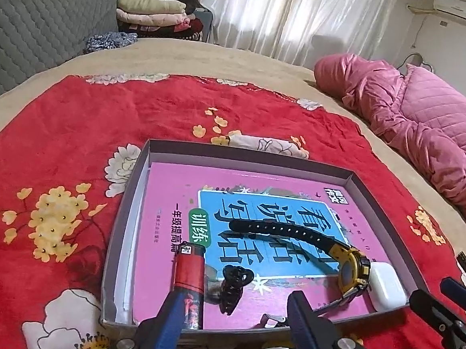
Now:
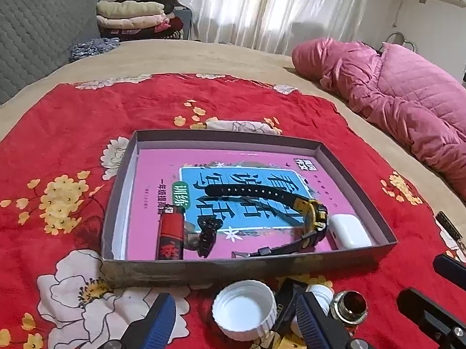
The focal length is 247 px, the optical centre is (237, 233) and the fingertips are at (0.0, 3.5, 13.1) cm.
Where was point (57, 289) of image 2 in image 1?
[47, 343]
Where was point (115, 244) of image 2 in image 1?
[118, 291]
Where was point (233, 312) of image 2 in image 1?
out of view
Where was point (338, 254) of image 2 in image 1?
[376, 316]
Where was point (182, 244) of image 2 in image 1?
[202, 298]
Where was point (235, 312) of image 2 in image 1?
out of view
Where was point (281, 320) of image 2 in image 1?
out of view
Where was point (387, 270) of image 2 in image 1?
[415, 323]
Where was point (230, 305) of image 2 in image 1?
out of view
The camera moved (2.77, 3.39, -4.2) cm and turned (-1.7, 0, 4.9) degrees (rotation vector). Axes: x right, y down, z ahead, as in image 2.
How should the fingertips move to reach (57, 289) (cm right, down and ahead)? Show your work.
Same point in image 1: (47, 343)
Lens distortion: too large to triangulate
Estimated depth ≈ 15.8 cm
Right of the camera ≈ -14.7 cm
Down from the camera ≈ 4.6 cm
Offset = (right, down, depth) − fingertips = (-14.7, 4.6, 15.8) − (0.0, 3.5, 13.1) = (-14.7, 1.1, 2.7) cm
Between the fingers? no
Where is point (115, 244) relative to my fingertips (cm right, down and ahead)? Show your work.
Same point in image 1: (118, 291)
Lens distortion: too large to triangulate
Estimated depth ≈ 20.1 cm
Right of the camera ≈ -10.9 cm
Down from the camera ≈ 1.0 cm
Offset = (right, down, depth) − fingertips = (-10.9, 1.0, 20.1) − (0.0, 3.5, 13.1) = (-10.9, -2.5, 7.0) cm
Between the fingers? no
